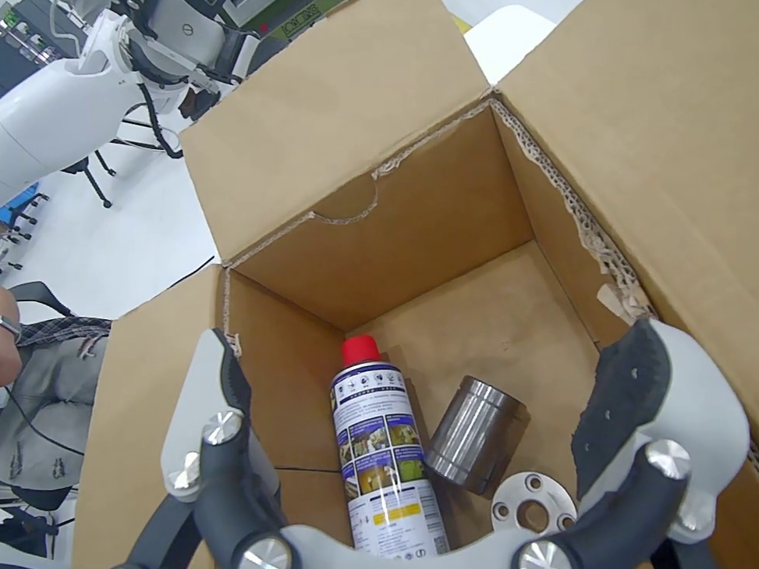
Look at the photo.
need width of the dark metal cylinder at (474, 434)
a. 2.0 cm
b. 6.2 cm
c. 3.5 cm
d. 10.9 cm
b.

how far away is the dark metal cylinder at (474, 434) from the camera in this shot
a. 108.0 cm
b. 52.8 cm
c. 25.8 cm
c.

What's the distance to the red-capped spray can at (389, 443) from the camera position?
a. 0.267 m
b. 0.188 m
a.

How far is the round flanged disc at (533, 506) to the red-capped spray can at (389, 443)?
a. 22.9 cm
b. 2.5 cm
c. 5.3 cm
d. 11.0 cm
d.

